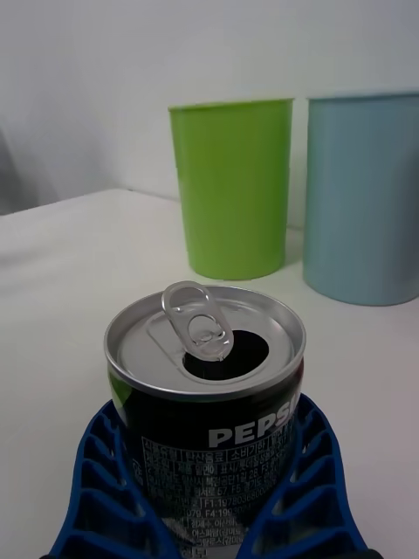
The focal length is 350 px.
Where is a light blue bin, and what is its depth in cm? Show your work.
Position in the image: (362, 214)
Edges: (361, 97), (361, 304)
Apparent size = 304 - 97 = 207 px
Actual size ≈ 21.8 cm
Distance = focal length * actual size / apparent size = 350 * 21.8 / 207 = 36.9 cm
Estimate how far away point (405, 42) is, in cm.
42.4
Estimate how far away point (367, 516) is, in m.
0.20
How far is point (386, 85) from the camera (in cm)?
45.4
